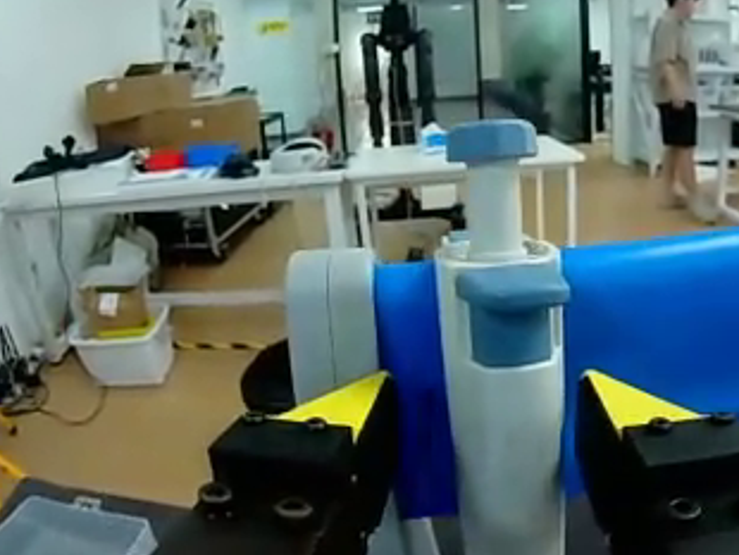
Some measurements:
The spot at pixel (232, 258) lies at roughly 3.14 meters from the camera.
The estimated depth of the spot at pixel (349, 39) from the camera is 5.29 meters.
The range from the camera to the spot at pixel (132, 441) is 1.58 meters.
